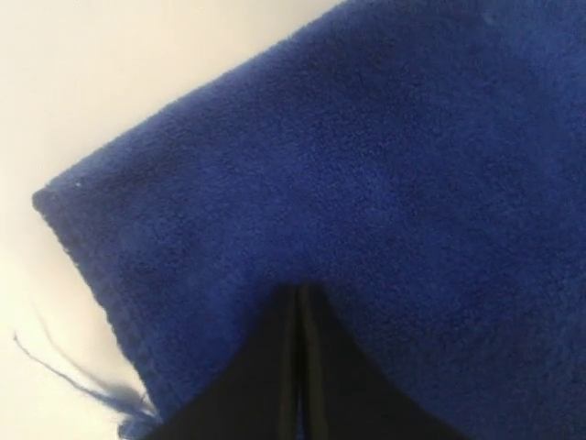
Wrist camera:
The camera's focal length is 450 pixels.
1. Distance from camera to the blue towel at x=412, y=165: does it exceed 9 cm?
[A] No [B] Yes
B
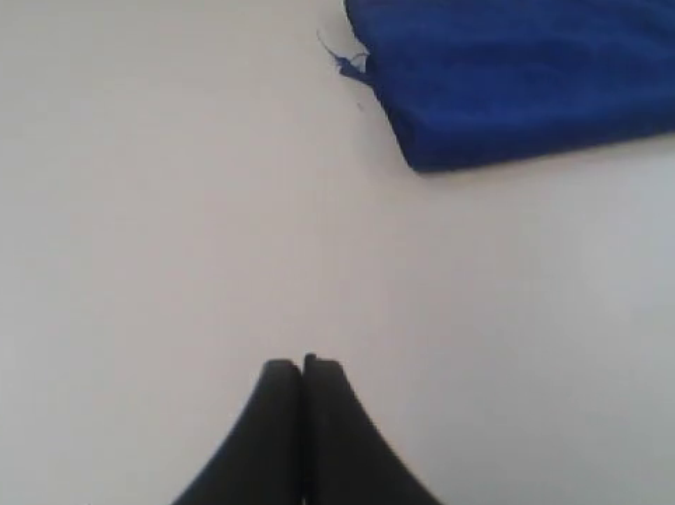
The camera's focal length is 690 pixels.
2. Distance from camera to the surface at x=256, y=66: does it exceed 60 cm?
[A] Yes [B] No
B
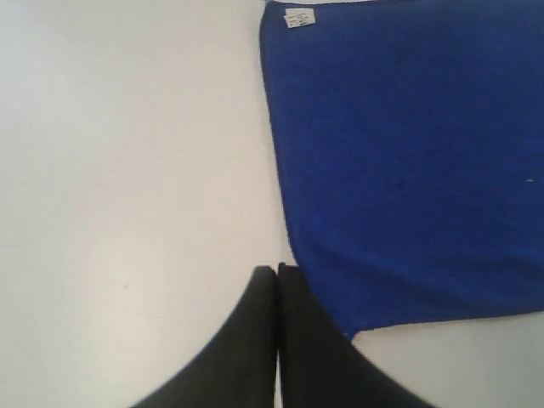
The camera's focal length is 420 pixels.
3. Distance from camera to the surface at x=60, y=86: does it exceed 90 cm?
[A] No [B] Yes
A
